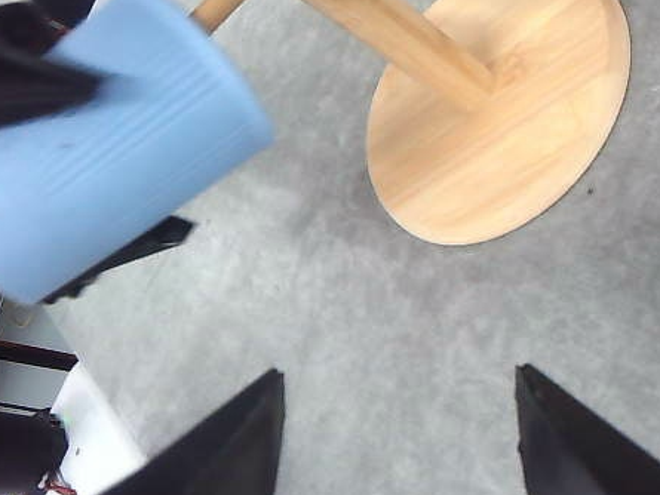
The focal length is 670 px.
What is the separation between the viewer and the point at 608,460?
8.6 cm

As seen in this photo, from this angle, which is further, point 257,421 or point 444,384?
point 444,384

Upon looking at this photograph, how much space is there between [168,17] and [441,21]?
17.8 cm

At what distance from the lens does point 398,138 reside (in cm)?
35.2

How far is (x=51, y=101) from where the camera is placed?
213 millimetres

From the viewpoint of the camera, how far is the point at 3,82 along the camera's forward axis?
210 millimetres

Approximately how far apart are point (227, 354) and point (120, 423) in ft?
0.40

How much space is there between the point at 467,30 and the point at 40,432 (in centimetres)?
44.3

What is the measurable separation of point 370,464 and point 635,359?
0.14 meters

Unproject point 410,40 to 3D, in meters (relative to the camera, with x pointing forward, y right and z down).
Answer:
(0.273, 0.033, -0.085)

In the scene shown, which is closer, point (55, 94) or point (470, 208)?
point (55, 94)

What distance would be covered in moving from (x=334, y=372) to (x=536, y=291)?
4.87 inches

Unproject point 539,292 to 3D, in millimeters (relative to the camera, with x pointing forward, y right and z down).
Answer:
(277, 88, 19)

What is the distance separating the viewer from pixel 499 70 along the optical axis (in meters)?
0.31

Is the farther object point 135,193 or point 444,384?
point 444,384

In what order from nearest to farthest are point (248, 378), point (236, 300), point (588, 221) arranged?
1. point (588, 221)
2. point (248, 378)
3. point (236, 300)

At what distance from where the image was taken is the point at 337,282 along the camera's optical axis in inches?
14.75

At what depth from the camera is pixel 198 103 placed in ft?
0.72

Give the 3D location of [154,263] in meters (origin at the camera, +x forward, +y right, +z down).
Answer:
(0.539, -0.135, 0.012)

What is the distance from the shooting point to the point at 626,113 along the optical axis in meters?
0.27

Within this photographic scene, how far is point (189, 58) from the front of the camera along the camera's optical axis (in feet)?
0.71

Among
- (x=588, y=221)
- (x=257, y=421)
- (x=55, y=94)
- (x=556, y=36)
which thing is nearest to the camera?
(x=257, y=421)

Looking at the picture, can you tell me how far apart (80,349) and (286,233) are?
25.8 centimetres
